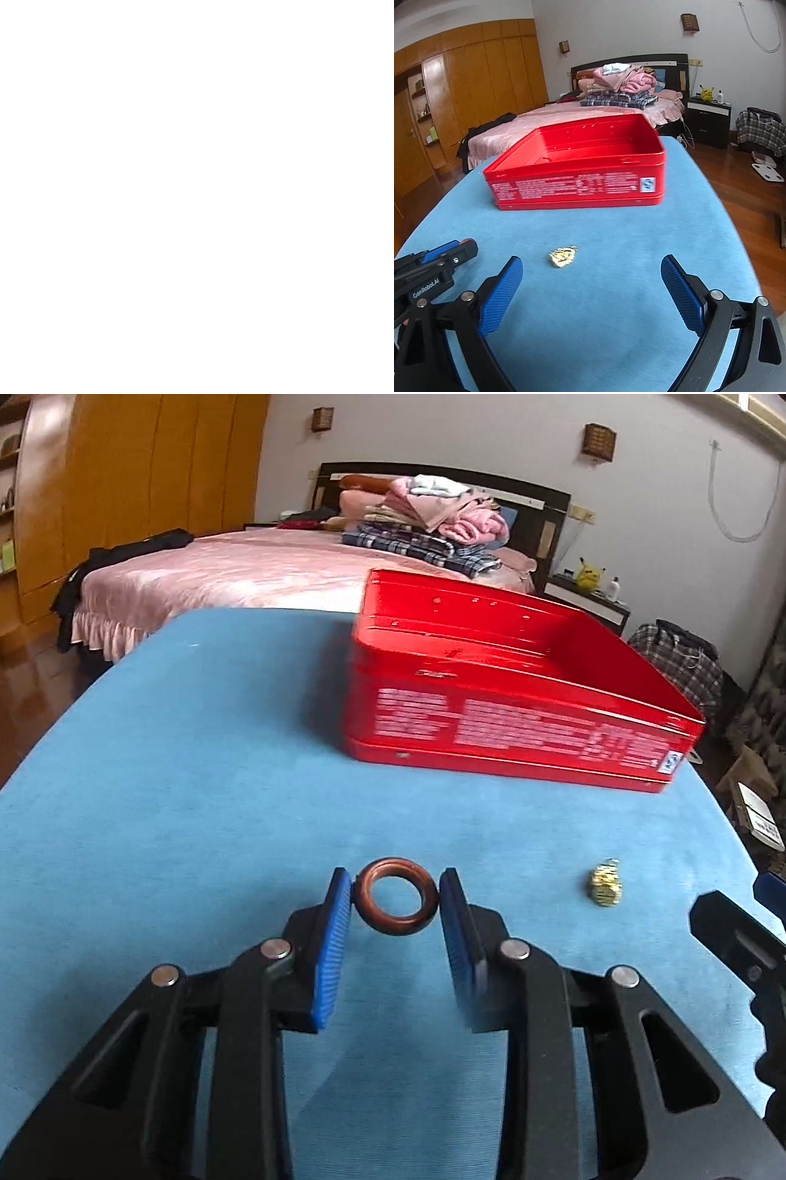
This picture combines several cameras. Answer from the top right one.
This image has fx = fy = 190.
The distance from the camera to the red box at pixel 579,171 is 20.8 centimetres.
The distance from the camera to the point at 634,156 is 18.8 centimetres.
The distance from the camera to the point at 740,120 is 132.4 centimetres.
